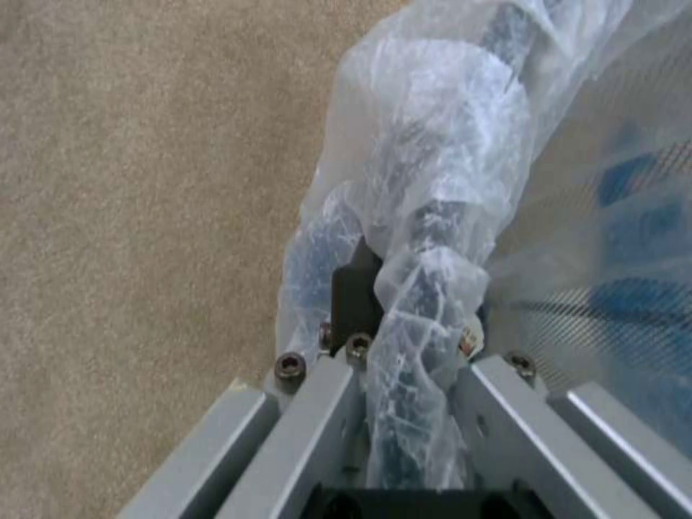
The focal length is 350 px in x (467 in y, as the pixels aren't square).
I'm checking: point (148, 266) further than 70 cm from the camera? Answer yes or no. No.
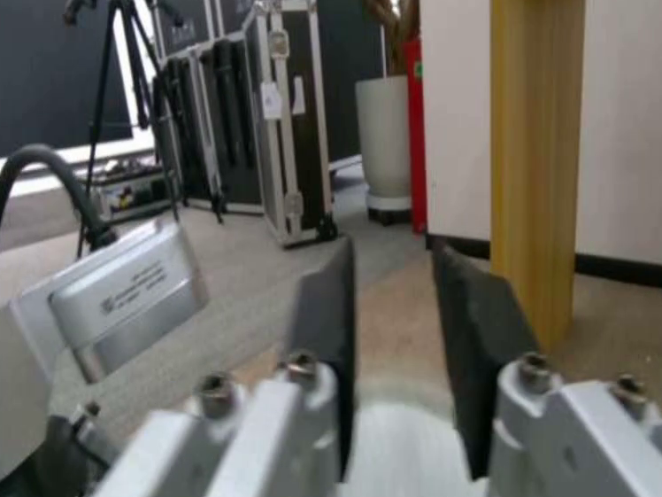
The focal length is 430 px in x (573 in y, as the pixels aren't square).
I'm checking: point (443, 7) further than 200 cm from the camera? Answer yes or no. No.
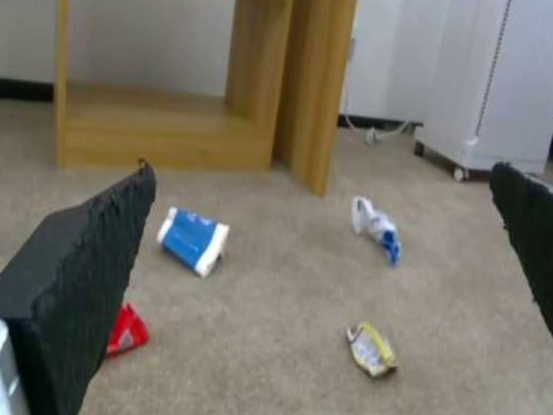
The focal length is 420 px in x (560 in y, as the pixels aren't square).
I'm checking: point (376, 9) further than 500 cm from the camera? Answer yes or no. No.
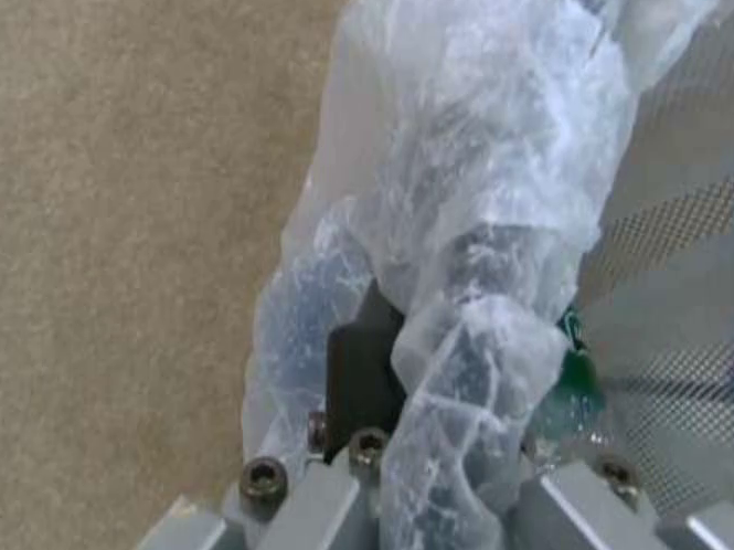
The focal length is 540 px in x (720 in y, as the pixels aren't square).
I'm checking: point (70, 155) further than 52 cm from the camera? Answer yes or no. No.
